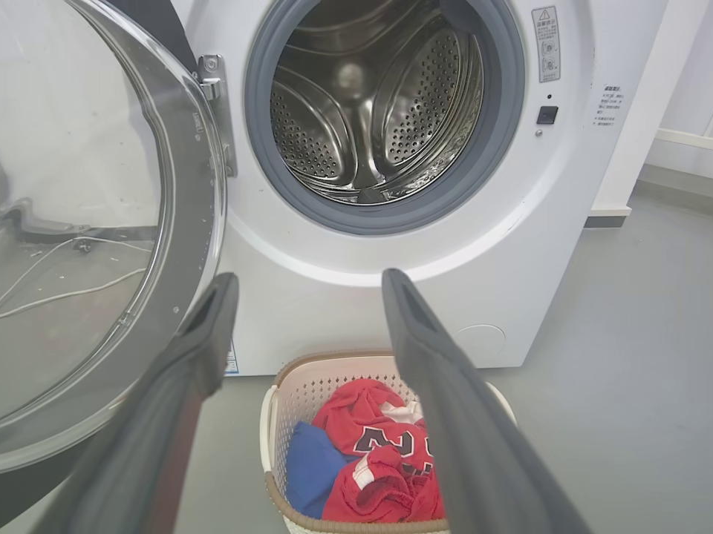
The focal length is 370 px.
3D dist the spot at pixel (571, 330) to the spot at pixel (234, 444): 75.0 centimeters.
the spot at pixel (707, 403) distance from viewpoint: 70.6 centimeters.
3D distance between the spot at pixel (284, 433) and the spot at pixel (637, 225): 140.2 centimeters.
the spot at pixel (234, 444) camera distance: 58.5 centimeters.
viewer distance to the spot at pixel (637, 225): 132.7 centimeters.
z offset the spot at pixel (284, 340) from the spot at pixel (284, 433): 8.4 centimeters.
